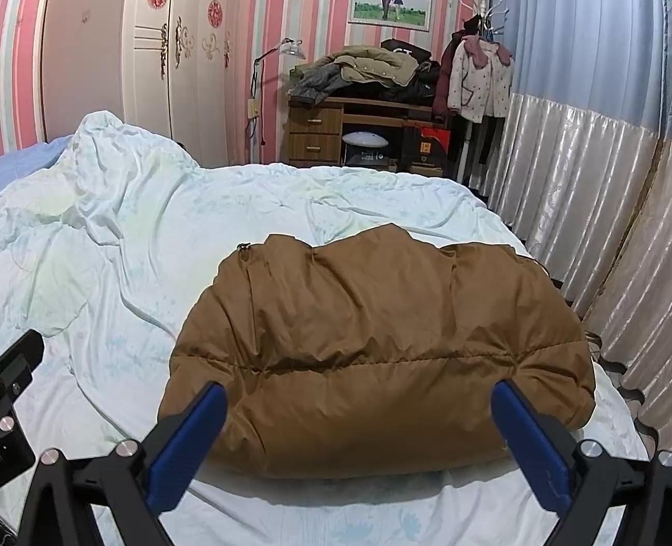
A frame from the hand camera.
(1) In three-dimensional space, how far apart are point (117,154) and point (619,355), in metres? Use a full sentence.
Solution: The straight-line distance between point (117,154) and point (619,355) is 2.142 m.
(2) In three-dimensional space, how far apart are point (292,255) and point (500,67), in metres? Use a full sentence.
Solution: The straight-line distance between point (292,255) and point (500,67) is 2.316 m.
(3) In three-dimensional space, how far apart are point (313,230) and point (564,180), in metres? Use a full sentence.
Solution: The straight-line distance between point (313,230) and point (564,180) is 1.430 m.
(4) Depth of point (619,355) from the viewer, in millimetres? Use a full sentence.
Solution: From the lens, point (619,355) is about 950 mm away.
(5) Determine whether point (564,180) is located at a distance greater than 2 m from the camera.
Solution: No.
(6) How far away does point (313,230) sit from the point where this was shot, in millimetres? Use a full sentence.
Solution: Seen from the camera, point (313,230) lies at a depth of 753 mm.
